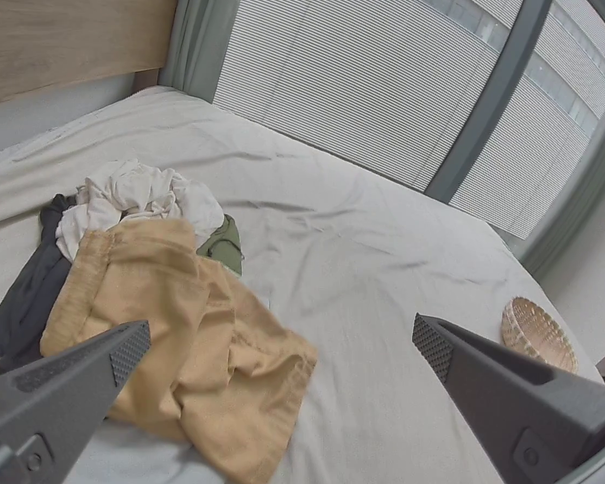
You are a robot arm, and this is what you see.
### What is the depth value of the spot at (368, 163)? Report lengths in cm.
150.3

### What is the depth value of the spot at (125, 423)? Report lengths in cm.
22.6

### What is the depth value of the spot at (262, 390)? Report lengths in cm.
34.5

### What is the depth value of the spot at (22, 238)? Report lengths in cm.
31.1

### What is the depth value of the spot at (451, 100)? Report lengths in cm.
131.4

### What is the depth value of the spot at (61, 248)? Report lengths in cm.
31.0

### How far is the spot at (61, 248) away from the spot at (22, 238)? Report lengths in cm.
9.4

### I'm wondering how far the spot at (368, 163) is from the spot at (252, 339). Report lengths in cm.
132.8

